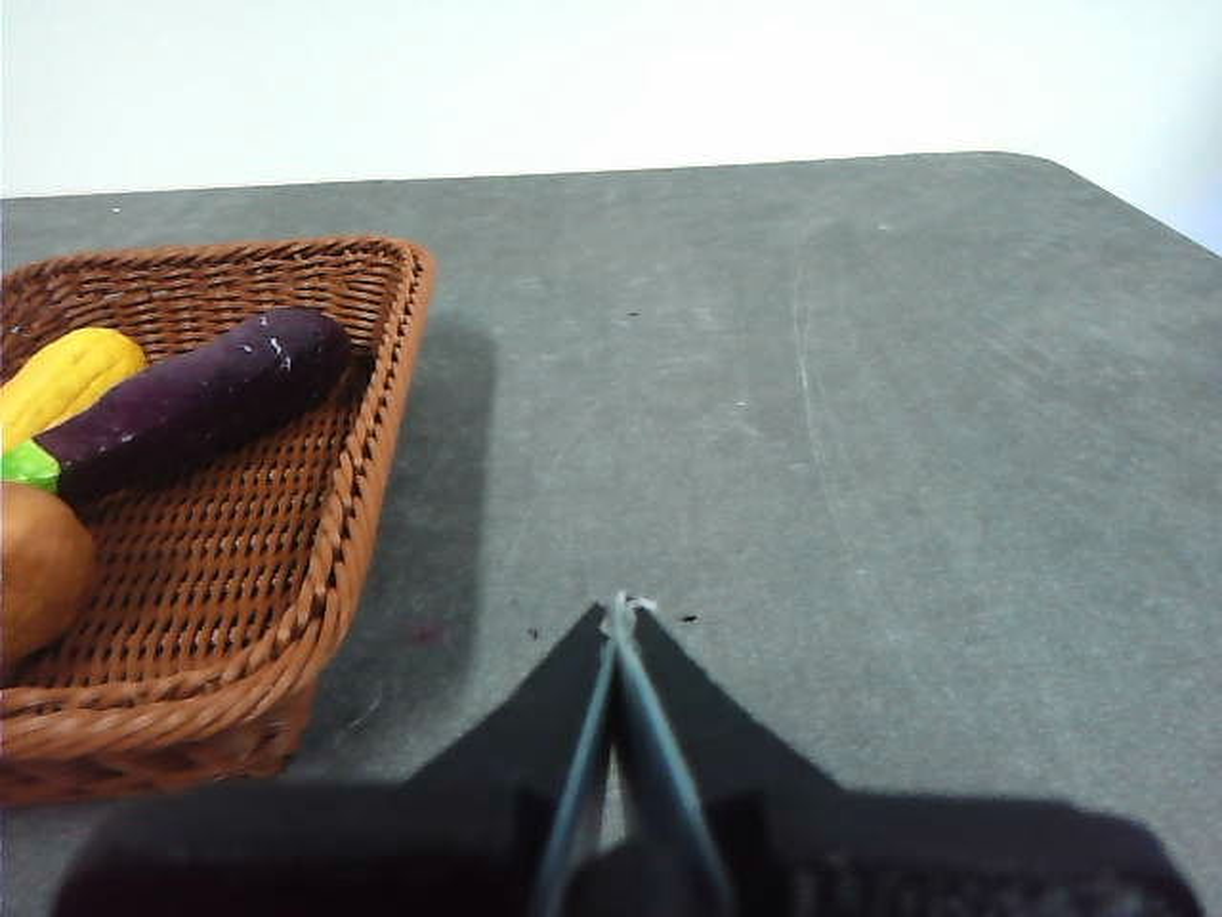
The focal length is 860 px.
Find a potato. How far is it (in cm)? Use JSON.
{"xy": [48, 572], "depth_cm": 24.3}
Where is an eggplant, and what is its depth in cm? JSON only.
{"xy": [201, 402], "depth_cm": 32.0}
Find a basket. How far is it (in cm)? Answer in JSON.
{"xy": [176, 686], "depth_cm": 19.1}
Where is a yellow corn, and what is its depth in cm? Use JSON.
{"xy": [69, 373], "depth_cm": 32.9}
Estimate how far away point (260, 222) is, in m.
0.627
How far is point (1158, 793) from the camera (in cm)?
23.6
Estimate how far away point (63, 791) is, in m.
0.225
